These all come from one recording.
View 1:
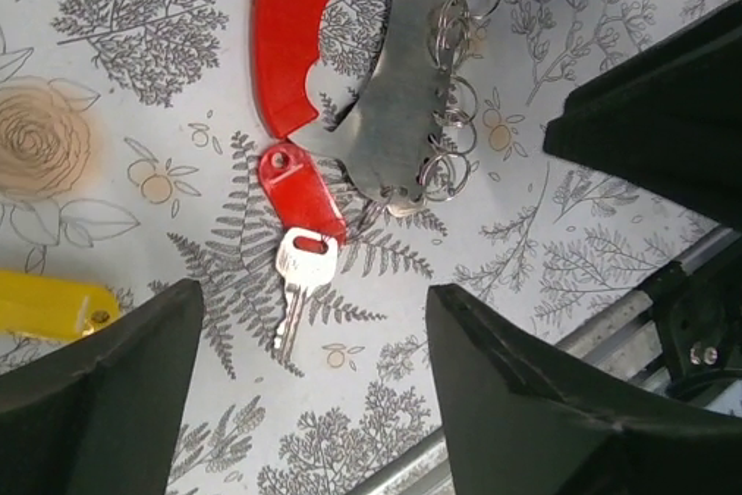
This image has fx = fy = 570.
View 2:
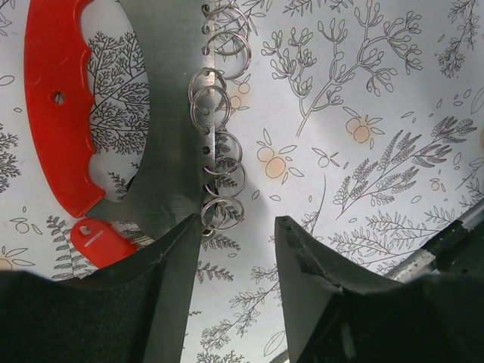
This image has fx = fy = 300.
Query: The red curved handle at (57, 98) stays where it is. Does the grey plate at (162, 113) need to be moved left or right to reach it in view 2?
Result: Left.
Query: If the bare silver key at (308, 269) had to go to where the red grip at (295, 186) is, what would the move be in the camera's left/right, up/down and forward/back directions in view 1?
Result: Left: 0.5 centimeters, up: 3.3 centimeters, back: 0.5 centimeters.
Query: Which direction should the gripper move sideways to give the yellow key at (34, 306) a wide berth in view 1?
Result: Right.
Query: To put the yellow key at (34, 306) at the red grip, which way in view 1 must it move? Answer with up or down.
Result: Up.
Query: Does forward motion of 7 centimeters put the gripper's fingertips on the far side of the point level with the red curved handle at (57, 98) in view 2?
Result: Yep.
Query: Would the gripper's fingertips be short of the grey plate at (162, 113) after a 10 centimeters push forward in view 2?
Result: Nope.
